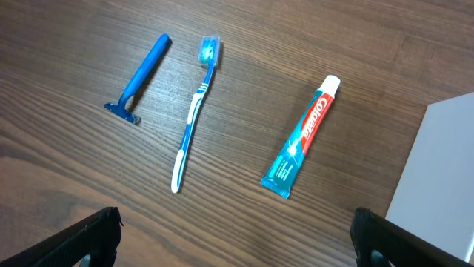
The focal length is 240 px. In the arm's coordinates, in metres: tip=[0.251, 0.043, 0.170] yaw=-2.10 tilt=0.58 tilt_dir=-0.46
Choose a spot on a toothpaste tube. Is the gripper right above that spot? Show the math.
Toothpaste tube: at (278, 178)
Going straight down, the gripper lands at: (243, 183)
Error right in the image ≈ 0.039 m
Error up in the image ≈ 0.007 m
Image right, in the arm's axes = (cos(yaw), sin(yaw)) = (cos(-2.10), sin(-2.10)) = (-0.505, -0.863)
Image up, in the arm's axes = (-sin(yaw), cos(yaw)) = (0.863, -0.505)
Move = error right × image right + error up × image up = 0.039 × (-0.505, -0.863) + 0.007 × (0.863, -0.505) = (-0.014, -0.037) m
Target = tip + move = (0.251, 0.043) + (-0.014, -0.037) = (0.237, 0.006) m
Distance to move = √((-0.014)² + (-0.037)²) = 0.040 m
Lined up (within 0.02 m)? 0.040 ≥ 0.02, so no
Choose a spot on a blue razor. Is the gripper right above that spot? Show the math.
Blue razor: at (115, 107)
Going straight down, the gripper lands at: (243, 183)
Error right in the image ≈ -0.149 m
Error up in the image ≈ 0.084 m
Image right, in the arm's axes = (cos(yaw), sin(yaw)) = (cos(-2.10), sin(-2.10)) = (-0.505, -0.863)
Image up, in the arm's axes = (-sin(yaw), cos(yaw)) = (0.863, -0.505)
Move = error right × image right + error up × image up = -0.149 × (-0.505, -0.863) + 0.084 × (0.863, -0.505) = (0.148, 0.086) m
Target = tip + move = (0.251, 0.043) + (0.148, 0.086) = (0.399, 0.129) m
Distance to move = √(0.148² + 0.086²) = 0.171 m
Lined up (within 0.02 m)? 0.171 ≥ 0.02, so no
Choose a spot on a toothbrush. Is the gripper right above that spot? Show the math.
Toothbrush: at (208, 55)
Going straight down, the gripper lands at: (243, 183)
Error right in the image ≈ -0.042 m
Error up in the image ≈ 0.146 m
Image right, in the arm's axes = (cos(yaw), sin(yaw)) = (cos(-2.10), sin(-2.10)) = (-0.505, -0.863)
Image up, in the arm's axes = (-sin(yaw), cos(yaw)) = (0.863, -0.505)
Move = error right × image right + error up × image up = -0.042 × (-0.505, -0.863) + 0.146 × (0.863, -0.505) = (0.147, -0.037) m
Target = tip + move = (0.251, 0.043) + (0.147, -0.037) = (0.398, 0.006) m
Distance to move = √(0.147² + (-0.037)²) = 0.152 m
Lined up (within 0.02 m)? 0.152 ≥ 0.02, so no
